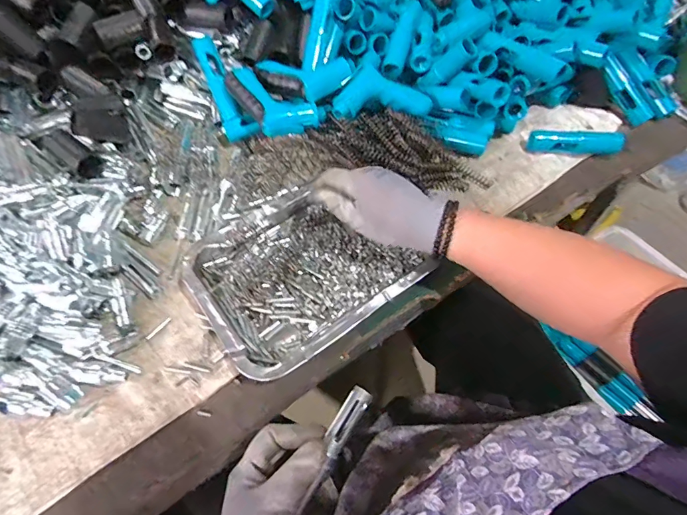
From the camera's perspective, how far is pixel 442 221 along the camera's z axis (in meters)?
0.405

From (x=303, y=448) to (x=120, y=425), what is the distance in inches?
7.09

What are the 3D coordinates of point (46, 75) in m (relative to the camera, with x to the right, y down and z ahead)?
(-0.392, -0.240, 0.551)

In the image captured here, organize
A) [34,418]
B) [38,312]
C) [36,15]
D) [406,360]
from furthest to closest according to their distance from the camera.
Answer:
[406,360] → [36,15] → [38,312] → [34,418]

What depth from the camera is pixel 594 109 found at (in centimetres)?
63.5

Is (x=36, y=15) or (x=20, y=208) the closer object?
(x=20, y=208)

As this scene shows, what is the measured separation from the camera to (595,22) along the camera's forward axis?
62.7 cm

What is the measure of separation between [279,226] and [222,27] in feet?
1.109

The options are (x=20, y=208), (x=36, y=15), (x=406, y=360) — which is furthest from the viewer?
(x=406, y=360)

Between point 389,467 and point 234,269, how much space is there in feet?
0.932

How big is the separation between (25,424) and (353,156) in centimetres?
44.1

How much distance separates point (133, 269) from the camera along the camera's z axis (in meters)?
0.470

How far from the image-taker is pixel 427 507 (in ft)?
0.957

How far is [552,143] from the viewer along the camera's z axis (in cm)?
58.2

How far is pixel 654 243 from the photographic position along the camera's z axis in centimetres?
128.3

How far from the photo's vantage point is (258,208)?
0.500m

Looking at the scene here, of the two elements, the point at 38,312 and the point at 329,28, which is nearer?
the point at 38,312

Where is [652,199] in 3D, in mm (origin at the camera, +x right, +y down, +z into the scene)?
(939, -176, 1265)

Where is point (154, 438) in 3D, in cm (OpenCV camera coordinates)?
(-17.3, 16.5, 38.1)

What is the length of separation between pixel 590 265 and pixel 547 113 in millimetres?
356

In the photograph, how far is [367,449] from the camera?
53.4cm

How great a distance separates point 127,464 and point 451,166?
1.597ft
